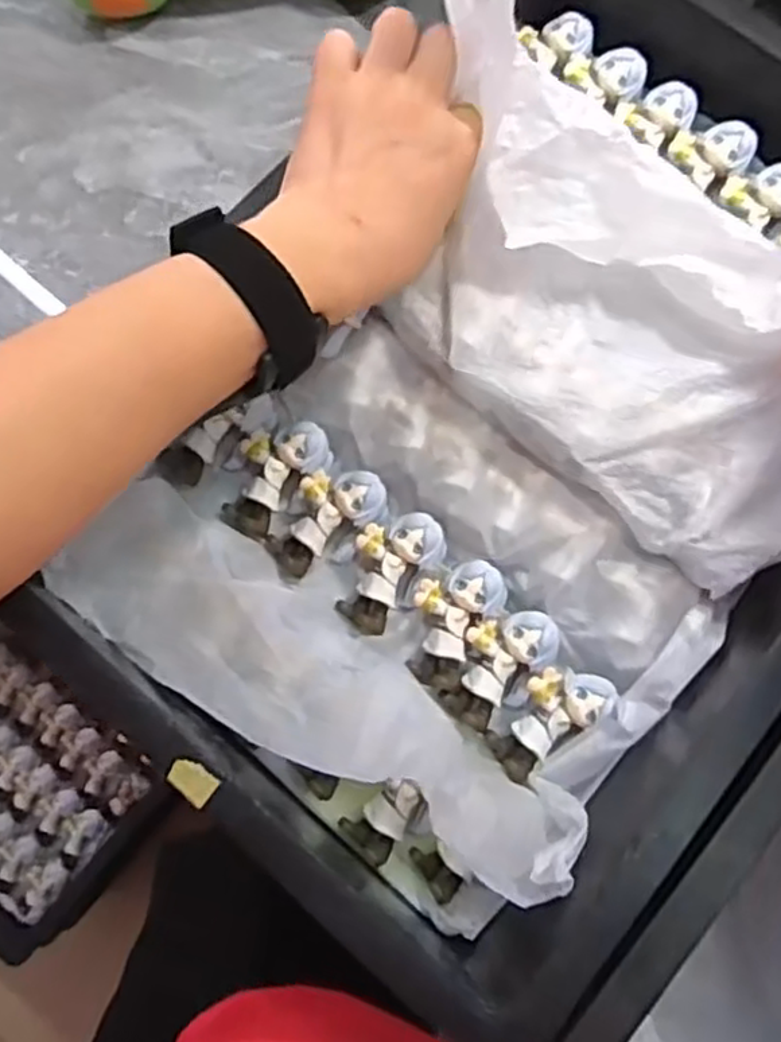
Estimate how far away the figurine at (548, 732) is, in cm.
38.9
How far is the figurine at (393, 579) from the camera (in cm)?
41.2
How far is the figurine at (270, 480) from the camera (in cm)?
42.2
